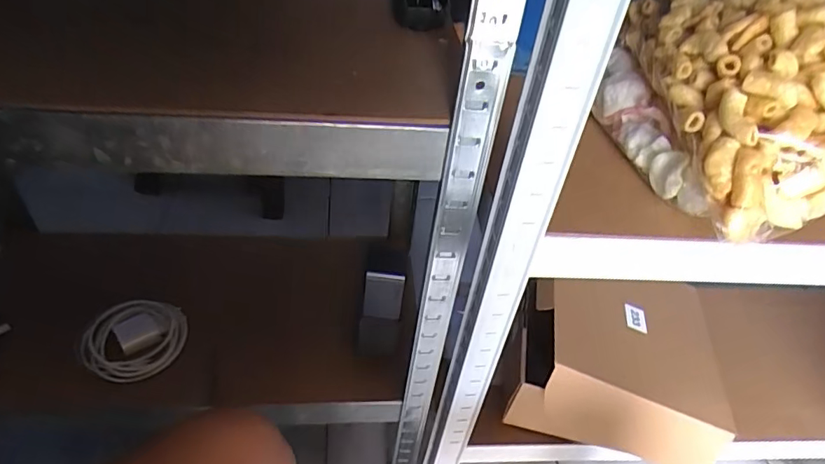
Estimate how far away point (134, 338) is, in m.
0.646
